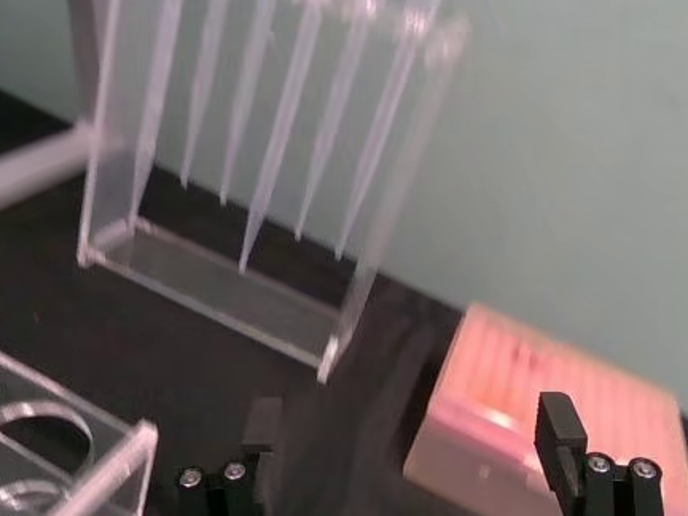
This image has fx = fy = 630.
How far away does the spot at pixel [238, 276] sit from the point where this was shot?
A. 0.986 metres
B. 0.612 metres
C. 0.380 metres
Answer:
C. 0.380 metres
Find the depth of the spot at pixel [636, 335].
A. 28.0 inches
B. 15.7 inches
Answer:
A. 28.0 inches
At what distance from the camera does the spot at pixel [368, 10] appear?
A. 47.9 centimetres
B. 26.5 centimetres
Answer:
B. 26.5 centimetres
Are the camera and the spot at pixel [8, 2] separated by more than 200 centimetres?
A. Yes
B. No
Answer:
B. No
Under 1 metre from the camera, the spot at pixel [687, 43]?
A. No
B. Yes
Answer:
B. Yes
